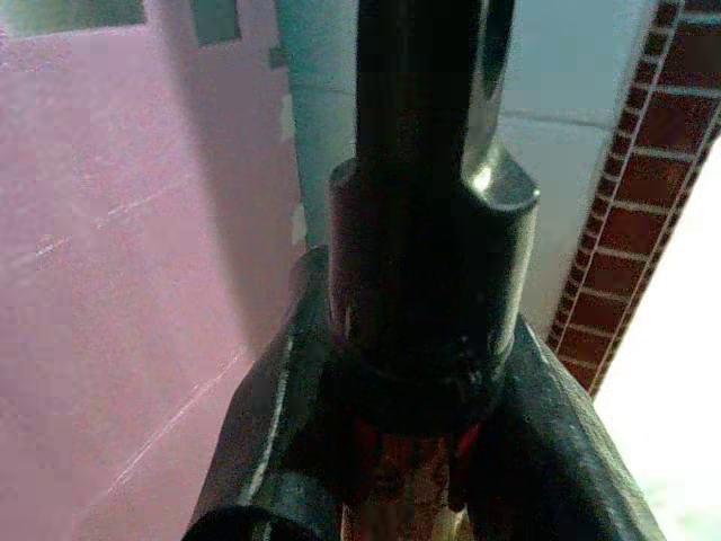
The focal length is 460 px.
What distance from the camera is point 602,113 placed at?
0.363 metres

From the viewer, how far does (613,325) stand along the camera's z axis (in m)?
0.466

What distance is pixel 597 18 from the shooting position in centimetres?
33.0

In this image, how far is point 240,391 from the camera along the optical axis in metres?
0.064

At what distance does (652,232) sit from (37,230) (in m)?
0.444

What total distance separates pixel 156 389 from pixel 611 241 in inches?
15.53

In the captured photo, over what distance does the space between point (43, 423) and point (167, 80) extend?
0.193 metres

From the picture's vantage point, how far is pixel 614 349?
19.06 inches

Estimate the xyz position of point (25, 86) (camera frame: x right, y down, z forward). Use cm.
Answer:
(-14.4, -7.9, 19.3)

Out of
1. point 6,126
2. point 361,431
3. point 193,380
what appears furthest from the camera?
point 193,380

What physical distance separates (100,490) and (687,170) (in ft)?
1.539

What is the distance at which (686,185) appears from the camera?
1.190ft

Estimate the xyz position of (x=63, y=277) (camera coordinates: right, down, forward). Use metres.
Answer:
(-0.147, 0.003, 0.223)

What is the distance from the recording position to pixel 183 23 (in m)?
0.259

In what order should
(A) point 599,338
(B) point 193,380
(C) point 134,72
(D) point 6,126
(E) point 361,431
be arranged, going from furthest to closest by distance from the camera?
1. (A) point 599,338
2. (B) point 193,380
3. (C) point 134,72
4. (D) point 6,126
5. (E) point 361,431

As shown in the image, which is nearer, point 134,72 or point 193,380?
point 134,72

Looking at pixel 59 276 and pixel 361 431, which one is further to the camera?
pixel 59 276

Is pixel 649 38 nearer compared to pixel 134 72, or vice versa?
pixel 134 72

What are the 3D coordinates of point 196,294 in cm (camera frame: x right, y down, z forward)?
(-11.3, 1.6, 30.8)

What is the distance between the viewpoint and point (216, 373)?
1.124 ft

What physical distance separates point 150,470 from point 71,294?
139 millimetres

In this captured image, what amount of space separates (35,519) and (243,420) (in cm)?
25.4

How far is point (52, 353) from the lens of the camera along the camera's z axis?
224 millimetres
